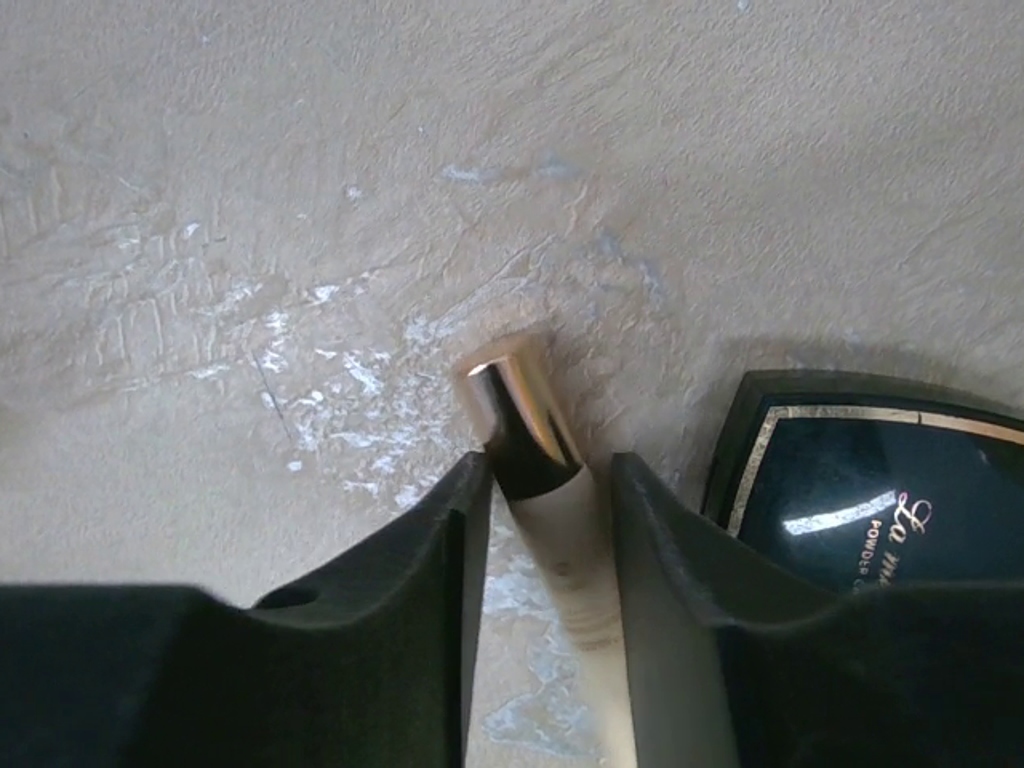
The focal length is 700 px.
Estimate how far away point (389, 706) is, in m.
0.07
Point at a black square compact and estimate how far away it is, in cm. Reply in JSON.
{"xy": [887, 480], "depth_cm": 13.0}
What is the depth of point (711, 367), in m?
0.14
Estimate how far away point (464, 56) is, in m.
0.13
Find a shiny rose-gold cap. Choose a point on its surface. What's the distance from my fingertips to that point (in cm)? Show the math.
Where the fingertips would meet: at (551, 466), depth: about 15.0 cm
Shiny rose-gold cap: at (501, 380), depth: about 13.9 cm
Ahead = object depth - fingertip depth = 13.9 - 15.0 = -1.1 cm
Right of the fingertips: about -1.0 cm
Down from the fingertips: about -1.8 cm
Distance = sqrt(ahead^2 + right^2 + down^2) = sqrt((-1.1)^2 + (-1.0)^2 + (-1.8)^2) = 2.3 cm
